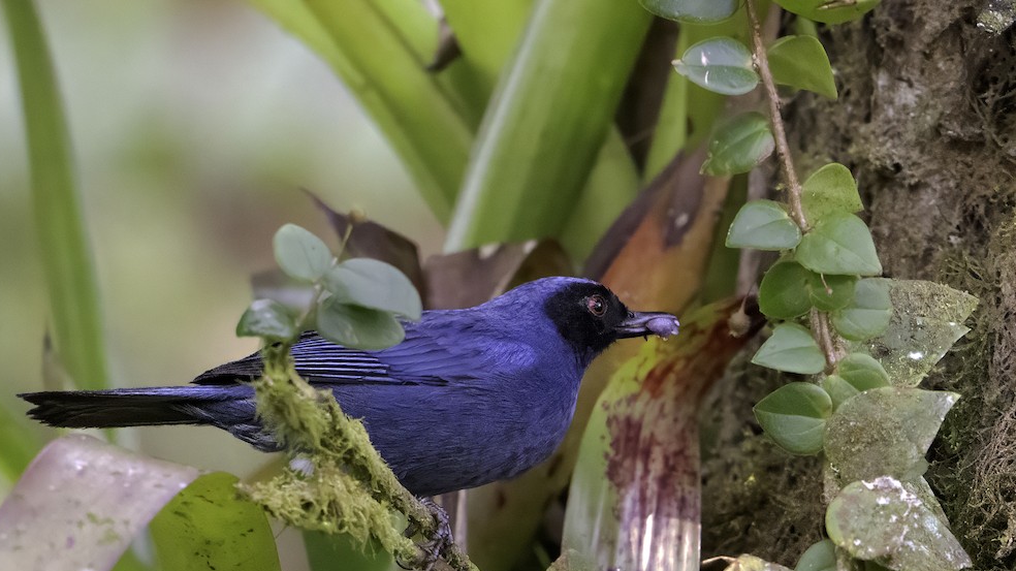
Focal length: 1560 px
Q1. Depth of the leaf with dark spots seen at (651, 466) from the viewer in metres? Digits only.
A1. 0.328

Q2. Camera distance of the blue bird in metres? Digits only.
A2. 0.373

Q3. Tell me which of the spot at (825, 196) and the spot at (390, 33) is more distant from the lens.
A3. spot at (390, 33)

